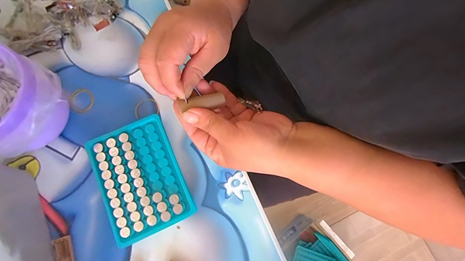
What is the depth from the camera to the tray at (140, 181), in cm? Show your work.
Edges: (116, 129), (157, 232)
Real size parallel to the image plane ≈ 13.4 cm
Size in the image = √((157 − 116)² + (232 − 129)²) = 111 px
Focal length ≈ 230 px
Distance from the camera = focal length × real size / size in the image = 230 × 13.4 / 111 = 27.8 cm
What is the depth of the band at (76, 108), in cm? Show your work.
Edges: (69, 100), (94, 100)
Real size parallel to the image plane ≈ 3.4 cm
Size in the image = 94 − 69 = 25 px
Distance from the camera = focal length × real size / size in the image = 230 × 3.4 / 25 = 31.3 cm
